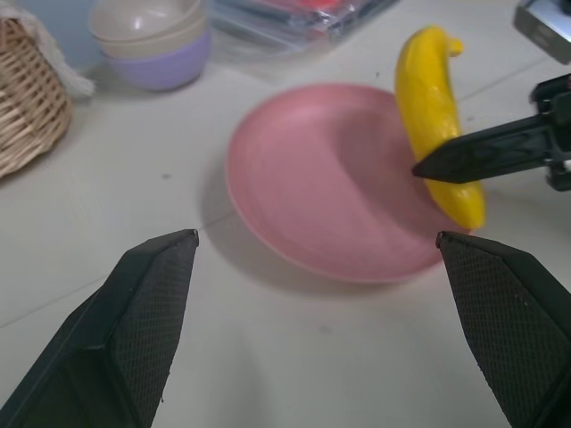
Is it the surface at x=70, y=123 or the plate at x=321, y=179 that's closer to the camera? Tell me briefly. The plate at x=321, y=179.
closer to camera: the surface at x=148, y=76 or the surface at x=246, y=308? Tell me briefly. Closer: the surface at x=246, y=308
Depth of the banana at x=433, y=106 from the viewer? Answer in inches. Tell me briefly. About 9 inches.
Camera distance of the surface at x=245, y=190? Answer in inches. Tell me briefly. Maybe 11 inches.
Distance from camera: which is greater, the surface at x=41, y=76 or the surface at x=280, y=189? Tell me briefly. The surface at x=41, y=76 is further.
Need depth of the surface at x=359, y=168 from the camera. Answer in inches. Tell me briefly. Somewhere near 12 inches.
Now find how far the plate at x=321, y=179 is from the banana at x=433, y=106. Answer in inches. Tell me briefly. It comes to 4 inches.
